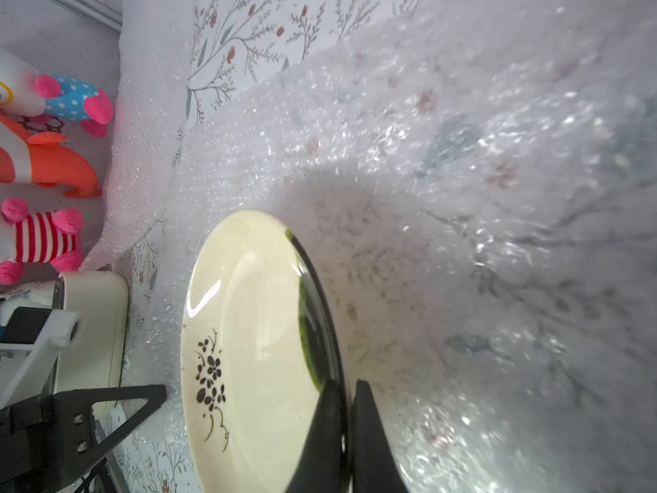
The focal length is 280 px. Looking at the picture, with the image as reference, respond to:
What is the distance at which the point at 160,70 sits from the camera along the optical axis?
0.387m

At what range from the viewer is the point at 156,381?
1.119 ft

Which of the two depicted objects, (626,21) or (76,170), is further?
(76,170)

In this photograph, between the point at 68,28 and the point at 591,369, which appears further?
the point at 68,28

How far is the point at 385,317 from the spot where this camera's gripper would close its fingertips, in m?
0.050

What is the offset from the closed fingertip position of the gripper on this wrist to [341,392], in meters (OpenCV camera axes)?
(-0.003, -0.006, -0.007)

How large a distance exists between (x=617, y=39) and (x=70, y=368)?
576 mm

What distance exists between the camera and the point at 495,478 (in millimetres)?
100

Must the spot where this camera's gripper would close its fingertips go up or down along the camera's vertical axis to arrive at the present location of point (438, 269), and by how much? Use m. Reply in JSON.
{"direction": "up", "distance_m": 0.040}

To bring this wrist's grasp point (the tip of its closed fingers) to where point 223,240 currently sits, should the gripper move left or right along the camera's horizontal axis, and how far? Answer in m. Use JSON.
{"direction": "left", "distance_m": 0.066}

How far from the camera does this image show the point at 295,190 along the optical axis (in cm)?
19.2

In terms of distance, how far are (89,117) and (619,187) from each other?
73.9cm

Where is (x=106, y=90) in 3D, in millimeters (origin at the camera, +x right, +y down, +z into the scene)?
(-462, -304, 604)

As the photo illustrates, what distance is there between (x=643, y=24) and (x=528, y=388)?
11.8 cm

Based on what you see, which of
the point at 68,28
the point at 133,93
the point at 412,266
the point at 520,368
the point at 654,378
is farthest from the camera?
the point at 68,28

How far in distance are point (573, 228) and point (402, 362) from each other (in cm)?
8.5

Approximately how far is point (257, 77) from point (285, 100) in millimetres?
51

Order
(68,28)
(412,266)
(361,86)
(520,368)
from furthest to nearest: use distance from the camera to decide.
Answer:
(68,28) → (361,86) → (412,266) → (520,368)

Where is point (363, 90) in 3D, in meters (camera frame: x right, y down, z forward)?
(0.021, -0.084, 0.157)

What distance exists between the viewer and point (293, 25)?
20.6 cm

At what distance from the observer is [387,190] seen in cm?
14.1

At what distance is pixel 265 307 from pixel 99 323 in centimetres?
38.8

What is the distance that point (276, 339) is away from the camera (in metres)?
0.152

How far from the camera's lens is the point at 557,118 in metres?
0.094

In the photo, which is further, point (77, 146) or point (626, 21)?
point (77, 146)

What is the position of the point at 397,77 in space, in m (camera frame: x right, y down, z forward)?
(0.037, -0.083, 0.141)

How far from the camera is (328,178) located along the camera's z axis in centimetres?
17.1
